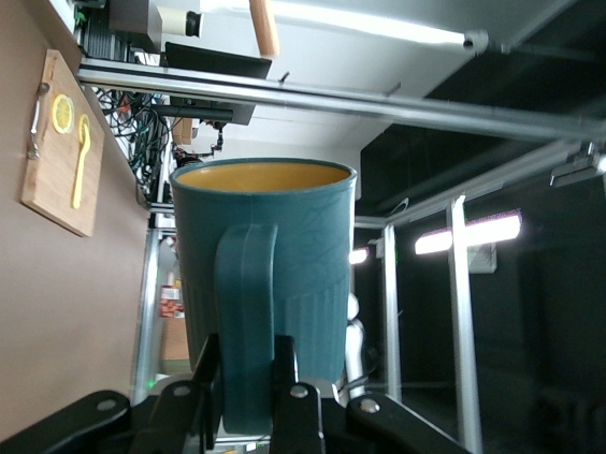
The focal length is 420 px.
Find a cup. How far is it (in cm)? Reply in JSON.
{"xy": [264, 223], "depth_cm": 13.0}
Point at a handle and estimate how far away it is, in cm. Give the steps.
Pixel: (245, 247)
Edge pixels: (241, 432), (246, 225)
Size in pixels = √((246 − 241)² + (432 − 225)²) = 207 px
Real size ≈ 6.7 cm
Depth = focal length × real size / size in pixels = 420 × 6.7 / 207 = 13.6 cm
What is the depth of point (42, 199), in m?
0.60
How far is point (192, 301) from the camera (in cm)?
14.8
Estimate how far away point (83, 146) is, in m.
0.77
